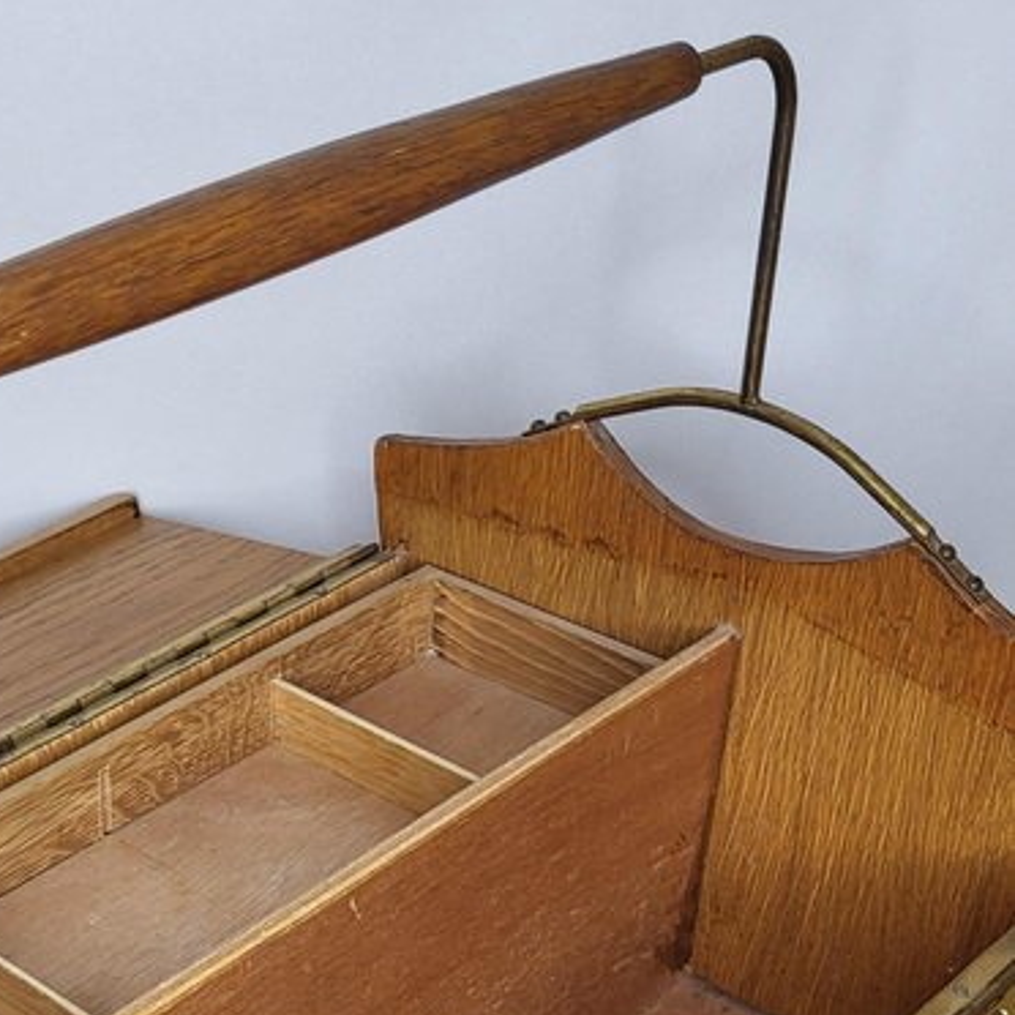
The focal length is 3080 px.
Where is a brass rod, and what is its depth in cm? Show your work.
Position in the image: (808, 437)
Endpoints: (579, 405), (983, 585)
Apparent size = sqrt((983 - 579)^2 + (585 - 405)^2) = 442 px
Actual size: about 12.4 cm
Depth = focal length * actual size / apparent size = 3080 * 12.4 / 442 = 86.4 cm
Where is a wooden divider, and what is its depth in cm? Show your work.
Position in the image: (364, 751)
Endpoints: (274, 705), (454, 795)
Apparent size = sqrt((454 - 274)^2 + (795 - 705)^2) = 201 px
Actual size: about 6.0 cm
Depth = focal length * actual size / apparent size = 3080 * 6.0 / 201 = 91.9 cm
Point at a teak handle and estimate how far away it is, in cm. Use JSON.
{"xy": [162, 263], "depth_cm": 73.8}
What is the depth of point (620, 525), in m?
0.921
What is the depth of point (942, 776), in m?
0.870
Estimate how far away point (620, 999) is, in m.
0.957
